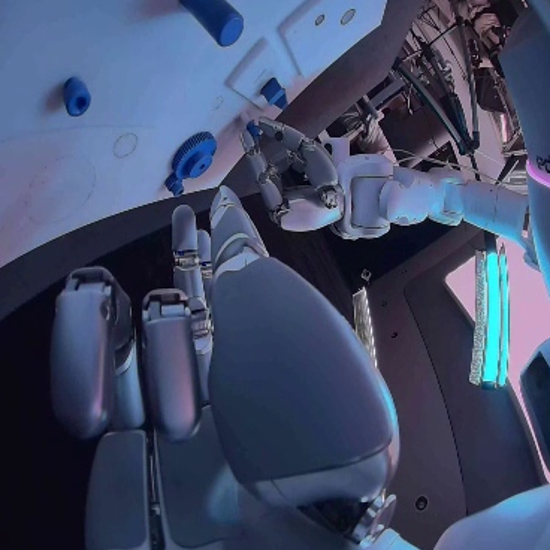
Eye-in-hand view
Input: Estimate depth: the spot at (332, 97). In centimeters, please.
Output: The spot at (332, 97) appears at a camera distance of 40.7cm.
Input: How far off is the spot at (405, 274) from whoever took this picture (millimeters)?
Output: The spot at (405, 274) appears at a camera distance of 2548mm.
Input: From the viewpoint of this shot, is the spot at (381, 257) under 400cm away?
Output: yep
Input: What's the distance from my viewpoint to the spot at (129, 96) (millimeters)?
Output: Relative to the camera, the spot at (129, 96) sits at a depth of 94mm.
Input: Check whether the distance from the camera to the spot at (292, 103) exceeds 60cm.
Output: nope
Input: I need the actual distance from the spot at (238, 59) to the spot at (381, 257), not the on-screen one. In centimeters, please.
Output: The direct distance between the spot at (238, 59) and the spot at (381, 257) works out to 309.3cm.
